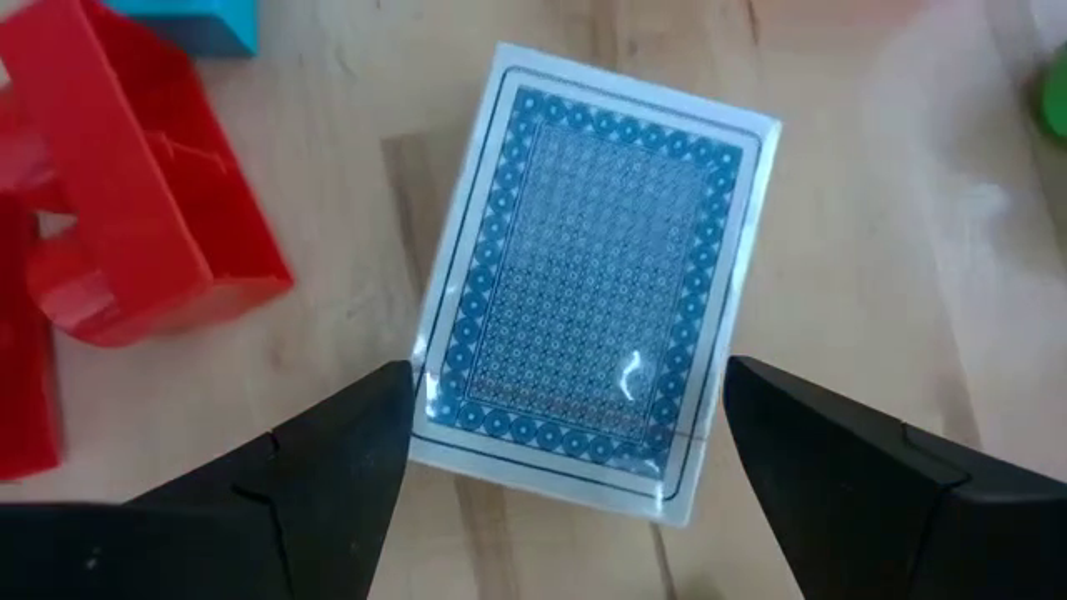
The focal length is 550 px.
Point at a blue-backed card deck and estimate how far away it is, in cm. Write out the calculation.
Position in the image: (584, 294)
Edges: (536, 490), (638, 83)
Span in the image = sqrt((638 - 536)^2 + (490 - 83)^2) = 420 px
True span ≈ 8.9 cm
Distance = focal length * true span / span in the image = 550 * 8.9 / 420 = 11.7 cm
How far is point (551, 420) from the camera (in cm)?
11.2
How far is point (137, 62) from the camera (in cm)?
11.1
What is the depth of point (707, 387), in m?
0.11
